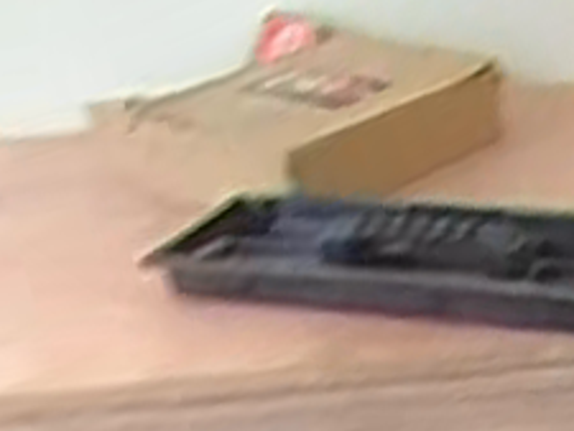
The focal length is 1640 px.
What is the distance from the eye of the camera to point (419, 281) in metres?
1.104

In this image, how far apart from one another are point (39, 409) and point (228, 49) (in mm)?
586

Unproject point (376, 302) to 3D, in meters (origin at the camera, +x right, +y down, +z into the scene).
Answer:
(0.061, 0.059, 1.110)

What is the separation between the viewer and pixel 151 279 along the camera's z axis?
1.168 meters

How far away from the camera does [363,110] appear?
1.362 m

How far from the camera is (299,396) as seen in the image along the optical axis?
3.549 ft

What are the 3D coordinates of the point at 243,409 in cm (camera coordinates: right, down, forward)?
(-2.8, 12.8, 108.5)

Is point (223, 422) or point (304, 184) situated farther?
point (304, 184)

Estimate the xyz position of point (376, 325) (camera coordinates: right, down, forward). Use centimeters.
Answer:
(5.9, 7.3, 108.5)

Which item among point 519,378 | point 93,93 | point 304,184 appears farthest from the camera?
point 93,93

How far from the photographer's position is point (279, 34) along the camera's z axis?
1516mm

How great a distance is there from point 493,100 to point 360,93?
13.9 cm

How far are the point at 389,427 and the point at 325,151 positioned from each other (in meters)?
0.279

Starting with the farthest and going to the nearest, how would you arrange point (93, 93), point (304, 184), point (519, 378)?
point (93, 93)
point (304, 184)
point (519, 378)

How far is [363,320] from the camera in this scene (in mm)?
1091

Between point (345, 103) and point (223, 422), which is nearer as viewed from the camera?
point (223, 422)

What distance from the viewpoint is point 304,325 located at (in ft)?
3.611

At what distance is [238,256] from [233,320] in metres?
0.073

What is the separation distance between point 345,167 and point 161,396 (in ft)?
0.981

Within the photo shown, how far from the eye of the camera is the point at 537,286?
1084 millimetres

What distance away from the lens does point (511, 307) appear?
3.518 feet

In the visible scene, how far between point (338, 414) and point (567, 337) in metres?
0.160

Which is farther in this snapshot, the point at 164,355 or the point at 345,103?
the point at 345,103
